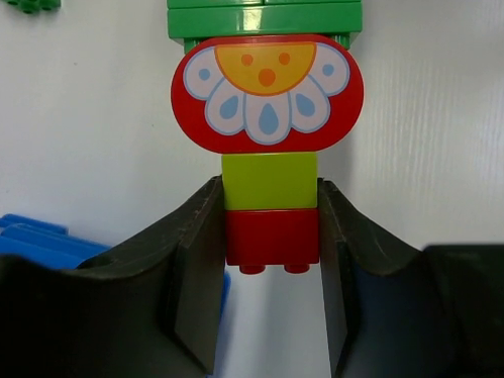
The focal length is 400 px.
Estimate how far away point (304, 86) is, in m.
0.128
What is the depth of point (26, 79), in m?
0.326
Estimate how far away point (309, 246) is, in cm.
13.7
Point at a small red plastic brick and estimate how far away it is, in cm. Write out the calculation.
Location: (264, 238)
Edge pixels: (272, 210), (273, 264)
Apparent size = √((273 - 272)² + (264 - 210)²) = 54 px
Real size ≈ 1.9 cm
Depth = focal length × real size / apparent size = 400 × 1.9 / 54 = 14.1 cm
